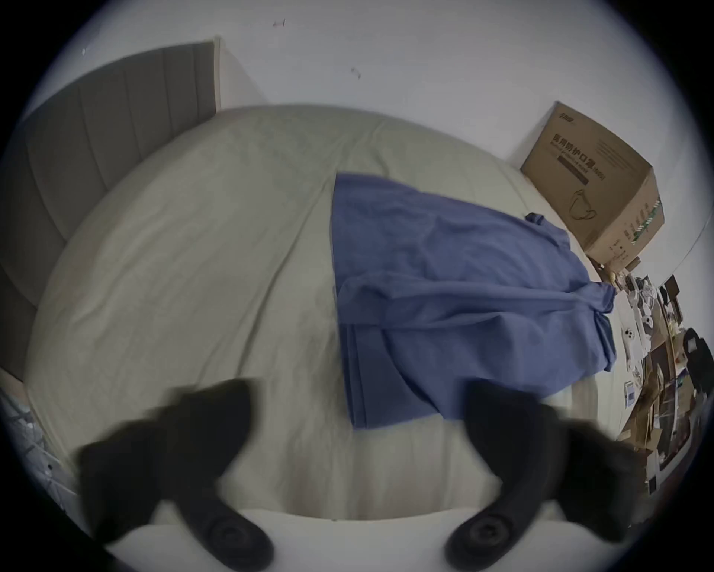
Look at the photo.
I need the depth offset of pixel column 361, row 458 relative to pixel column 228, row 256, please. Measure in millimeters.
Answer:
-69
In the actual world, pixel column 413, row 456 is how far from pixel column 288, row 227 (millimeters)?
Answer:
247
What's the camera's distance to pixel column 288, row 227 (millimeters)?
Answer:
220
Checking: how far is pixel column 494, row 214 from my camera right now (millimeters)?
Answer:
329
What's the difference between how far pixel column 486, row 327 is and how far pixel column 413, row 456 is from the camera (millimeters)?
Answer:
69
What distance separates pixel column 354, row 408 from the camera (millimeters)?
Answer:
134
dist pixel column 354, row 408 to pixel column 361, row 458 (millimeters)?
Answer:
38
